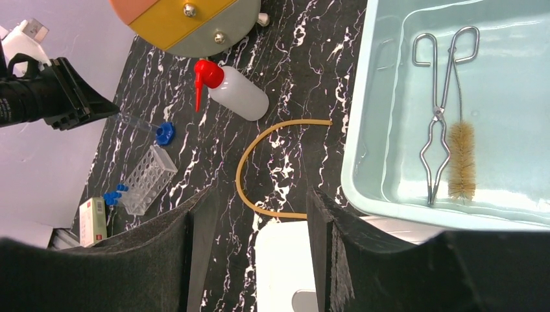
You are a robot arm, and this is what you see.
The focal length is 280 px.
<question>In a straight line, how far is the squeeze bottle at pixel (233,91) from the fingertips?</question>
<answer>Roughly 31.1 centimeters.</answer>
